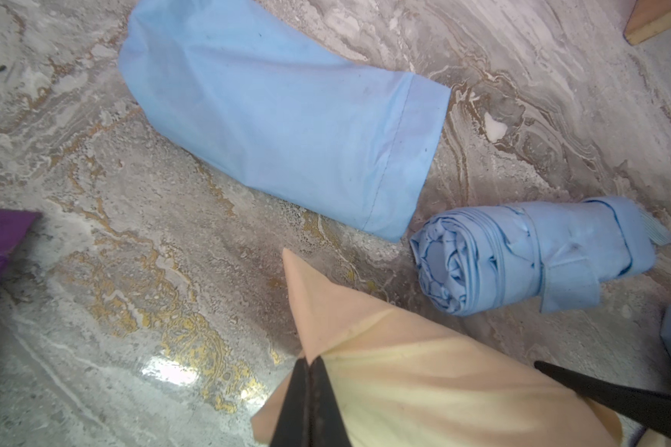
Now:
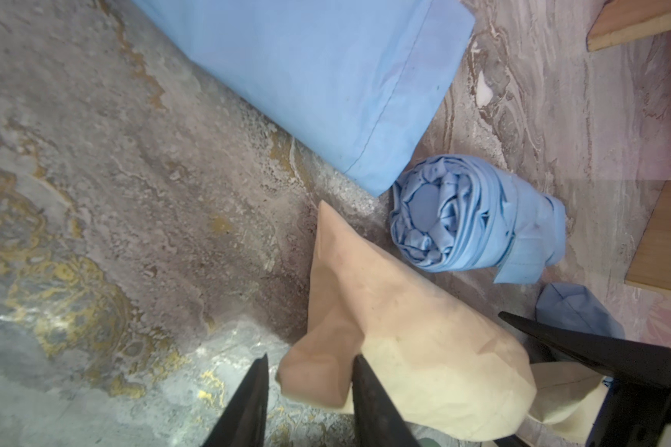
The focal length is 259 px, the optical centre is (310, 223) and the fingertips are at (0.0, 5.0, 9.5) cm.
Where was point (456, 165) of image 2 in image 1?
[451, 223]
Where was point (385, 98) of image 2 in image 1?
[381, 169]
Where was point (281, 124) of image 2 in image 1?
[306, 207]
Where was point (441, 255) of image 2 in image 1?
[459, 303]
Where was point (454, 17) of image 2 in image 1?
[430, 93]
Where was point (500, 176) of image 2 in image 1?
[498, 221]
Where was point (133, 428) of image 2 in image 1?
[230, 437]
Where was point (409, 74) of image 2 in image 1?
[398, 147]
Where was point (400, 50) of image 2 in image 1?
[387, 132]
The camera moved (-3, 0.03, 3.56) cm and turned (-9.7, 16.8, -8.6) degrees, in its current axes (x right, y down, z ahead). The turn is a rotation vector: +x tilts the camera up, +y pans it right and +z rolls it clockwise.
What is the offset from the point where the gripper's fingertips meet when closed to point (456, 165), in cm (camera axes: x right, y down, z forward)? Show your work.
Same point in image 1: (451, 223)
Lens distortion: small
With the camera's turn undone = (451, 223) rotated by (9.7, -16.8, 8.6) degrees = (366, 195)
Parallax in x = 366 - 456 = -90 px
Pixels from centre = 366 - 310 = 56 px
Depth = (focal length * move right - pixels from centre * move ahead) / parallax = (259 * (-3) - 56 * 3.56) / (-90) = (-777 - 199.36) / (-90) = -976.36 / (-90) = 10.8 cm
Right of the camera = (x - centre x) * depth / focal length = (456 - 310) * 10.8 / 259 = 6.1 cm
Down from the camera = (y - centre y) * depth / focal length = (165 - 223) * 10.8 / 259 = -2.4 cm
From the fingertips = (right, down, depth) - fingertips = (6.1, -2.4, 10.8) - (0.0, 5.0, 9.5) = (6.1, -7.4, 1.3) cm
Between the fingers? no
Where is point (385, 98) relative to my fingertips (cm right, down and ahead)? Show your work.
Same point in image 1: (381, 169)
Lens distortion: small
With the camera's turn undone = (381, 169) rotated by (9.7, -16.8, 8.6) degrees = (315, 130)
Parallax in x = 315 - 385 = -70 px
Pixels from centre = 315 - 310 = 5 px
Depth = (focal length * move right - pixels from centre * move ahead) / parallax = (259 * (-3) - 5 * 3.56) / (-70) = (-777 - 17.8) / (-70) = -794.8 / (-70) = 11.4 cm
Right of the camera ~ 3.3 cm
Down from the camera ~ -5.2 cm
From the fingertips = (right, down, depth) - fingertips = (3.3, -5.2, 11.4) - (0.0, 5.0, 9.5) = (3.3, -10.2, 1.9) cm
Between the fingers? no
